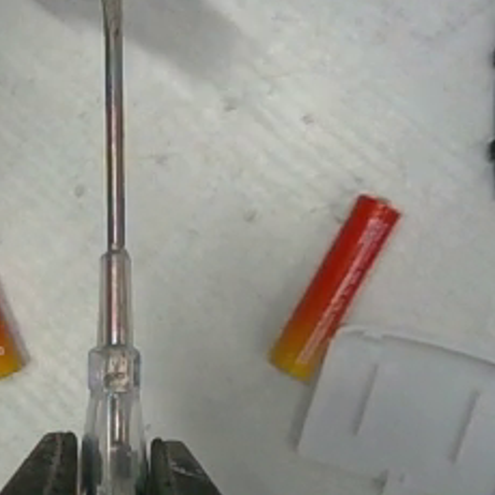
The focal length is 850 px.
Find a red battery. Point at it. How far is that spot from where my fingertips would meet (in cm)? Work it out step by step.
Where the fingertips would meet: at (112, 459), depth: about 14.9 cm
Red battery: at (298, 354), depth: about 19.0 cm
Ahead = object depth - fingertip depth = 19.0 - 14.9 = 4.1 cm
Right of the fingertips: about 4.1 cm
Down from the fingertips: about -1.8 cm
Distance = sqrt(ahead^2 + right^2 + down^2) = sqrt(4.1^2 + 4.1^2 + (-1.8)^2) = 6.1 cm
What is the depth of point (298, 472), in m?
0.20
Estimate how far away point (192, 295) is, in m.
0.20
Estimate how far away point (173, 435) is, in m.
0.20
